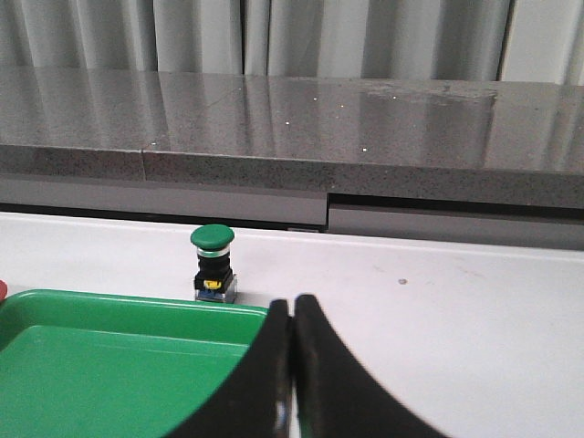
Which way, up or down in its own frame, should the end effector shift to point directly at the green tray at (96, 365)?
down
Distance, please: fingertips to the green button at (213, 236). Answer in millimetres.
284 mm
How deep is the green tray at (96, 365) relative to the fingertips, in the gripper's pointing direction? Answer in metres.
0.189 m
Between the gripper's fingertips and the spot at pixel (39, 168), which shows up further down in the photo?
the gripper's fingertips
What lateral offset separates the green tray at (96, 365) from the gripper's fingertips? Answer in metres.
left by 0.155 m
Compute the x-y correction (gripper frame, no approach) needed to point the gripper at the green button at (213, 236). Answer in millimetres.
left by 71 mm / down by 90 mm
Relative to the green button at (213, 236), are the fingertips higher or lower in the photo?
lower
